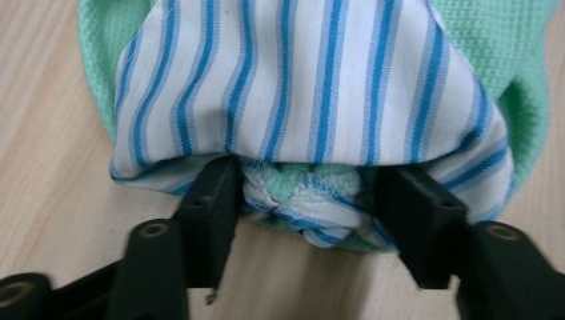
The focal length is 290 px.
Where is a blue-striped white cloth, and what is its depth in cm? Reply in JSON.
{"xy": [312, 82], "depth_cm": 7.5}
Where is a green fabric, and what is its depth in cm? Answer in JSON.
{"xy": [495, 28], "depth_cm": 8.0}
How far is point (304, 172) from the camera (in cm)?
8.6
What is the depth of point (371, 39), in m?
0.075
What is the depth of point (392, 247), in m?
0.101
